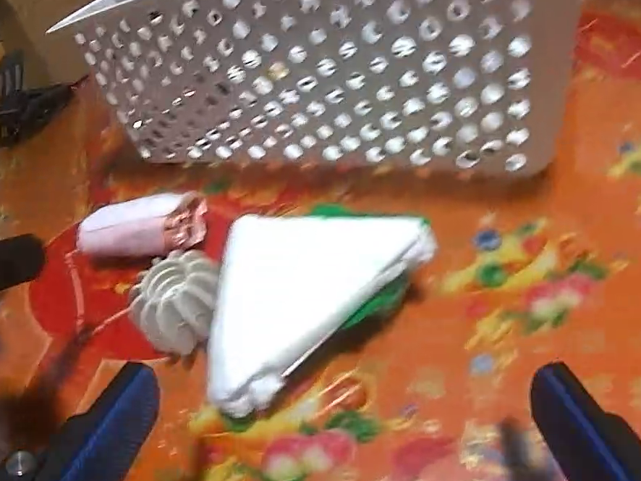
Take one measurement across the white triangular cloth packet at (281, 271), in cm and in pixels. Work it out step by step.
Actual size ≈ 5.6 cm
Edge pixels: (236, 221), (334, 331)
Apparent size = √((334 − 236)² + (331 − 221)²) = 147 px
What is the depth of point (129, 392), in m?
0.093
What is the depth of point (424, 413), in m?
0.148
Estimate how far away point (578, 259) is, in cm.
18.0
